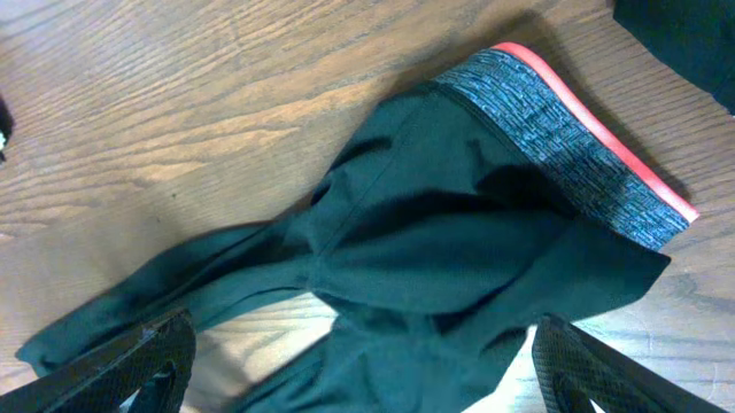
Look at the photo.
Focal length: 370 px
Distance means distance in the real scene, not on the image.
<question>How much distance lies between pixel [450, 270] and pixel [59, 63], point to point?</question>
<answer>0.454 m</answer>
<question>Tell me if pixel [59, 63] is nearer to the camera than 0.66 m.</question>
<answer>Yes</answer>
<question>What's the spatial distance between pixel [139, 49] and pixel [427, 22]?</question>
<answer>0.278 m</answer>
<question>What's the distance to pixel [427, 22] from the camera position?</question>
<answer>0.267 m</answer>
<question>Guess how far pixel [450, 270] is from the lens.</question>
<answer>0.236 m</answer>
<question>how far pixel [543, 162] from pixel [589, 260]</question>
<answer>0.069 m</answer>
